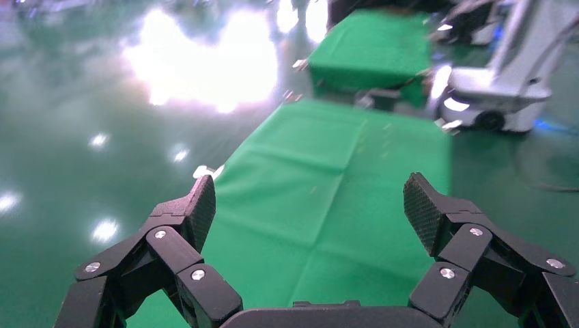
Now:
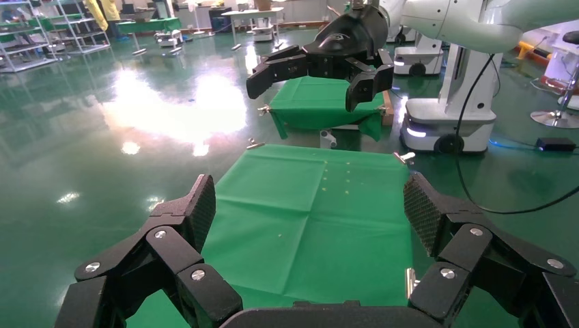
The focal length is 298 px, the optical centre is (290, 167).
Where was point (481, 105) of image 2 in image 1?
[534, 81]
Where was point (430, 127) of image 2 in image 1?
[473, 100]
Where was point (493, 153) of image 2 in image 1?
[537, 134]
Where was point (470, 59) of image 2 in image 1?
[532, 26]
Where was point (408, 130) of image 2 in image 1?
[447, 102]
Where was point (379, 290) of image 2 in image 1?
[412, 254]
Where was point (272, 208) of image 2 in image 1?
[306, 163]
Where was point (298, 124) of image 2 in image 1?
[333, 83]
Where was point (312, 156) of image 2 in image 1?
[349, 115]
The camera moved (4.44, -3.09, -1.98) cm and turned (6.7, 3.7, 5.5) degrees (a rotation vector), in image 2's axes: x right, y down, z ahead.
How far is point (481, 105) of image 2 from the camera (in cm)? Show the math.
Match in image 1: (534, 81)
Lens distortion: small
Without the rotation = (534, 81) rotated by (-6.7, -3.7, -5.5) degrees = (490, 101)
Shift in x = 490 - 481 = 9 px, too small to triangulate
Depth ≈ 179.9 cm
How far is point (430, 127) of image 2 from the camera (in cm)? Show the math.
Match in image 1: (473, 100)
Lens distortion: small
Without the rotation = (473, 100) rotated by (-6.7, -3.7, -5.5) degrees = (439, 122)
Shift in x = 439 - 430 = 9 px, too small to triangulate
Depth ≈ 200.2 cm
